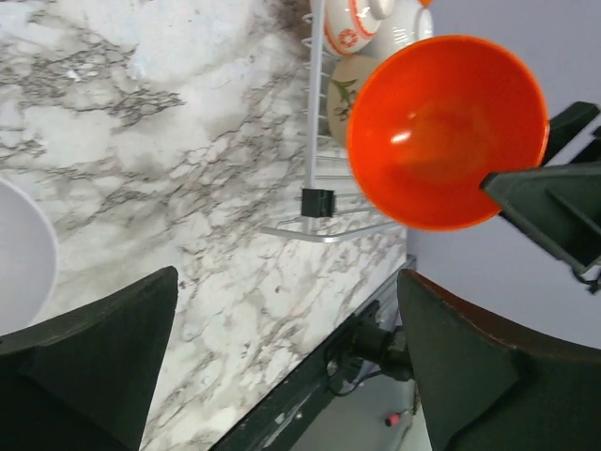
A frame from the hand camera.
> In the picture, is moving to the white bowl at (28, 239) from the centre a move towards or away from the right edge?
away from
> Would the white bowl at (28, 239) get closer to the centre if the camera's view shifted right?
no
